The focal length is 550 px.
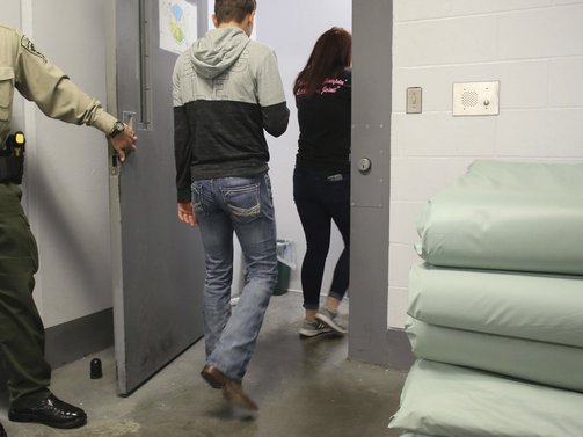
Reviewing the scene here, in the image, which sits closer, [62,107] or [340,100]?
[62,107]

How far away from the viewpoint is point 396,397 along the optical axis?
2.21 m

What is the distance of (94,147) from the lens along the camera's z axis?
8.64 ft

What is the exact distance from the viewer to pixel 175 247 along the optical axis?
8.38 ft

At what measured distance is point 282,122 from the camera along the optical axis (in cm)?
207

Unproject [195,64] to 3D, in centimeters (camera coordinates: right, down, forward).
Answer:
(-36, -57, 203)

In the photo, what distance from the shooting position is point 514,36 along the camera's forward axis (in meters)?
2.17

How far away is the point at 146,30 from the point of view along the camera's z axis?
7.64ft

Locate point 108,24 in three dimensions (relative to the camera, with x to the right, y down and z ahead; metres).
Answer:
(-0.68, -0.71, 2.01)

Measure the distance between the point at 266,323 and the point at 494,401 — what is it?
71.0 inches

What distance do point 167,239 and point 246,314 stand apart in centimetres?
66

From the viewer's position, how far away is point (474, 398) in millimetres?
1515

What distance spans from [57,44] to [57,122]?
0.35 m

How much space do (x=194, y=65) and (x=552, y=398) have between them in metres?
1.57

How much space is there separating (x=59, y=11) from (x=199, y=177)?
3.57 feet

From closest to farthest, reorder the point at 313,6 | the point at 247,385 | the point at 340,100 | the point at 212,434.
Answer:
the point at 212,434 < the point at 247,385 < the point at 340,100 < the point at 313,6

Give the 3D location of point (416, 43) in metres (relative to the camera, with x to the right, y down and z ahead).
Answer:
(0.51, -0.72, 2.33)

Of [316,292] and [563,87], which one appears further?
[316,292]

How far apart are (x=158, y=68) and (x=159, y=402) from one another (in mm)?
1409

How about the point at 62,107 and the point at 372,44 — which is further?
the point at 372,44

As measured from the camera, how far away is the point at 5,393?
219 centimetres

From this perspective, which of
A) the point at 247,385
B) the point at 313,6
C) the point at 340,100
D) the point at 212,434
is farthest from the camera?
the point at 313,6

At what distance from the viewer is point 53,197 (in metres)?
2.42
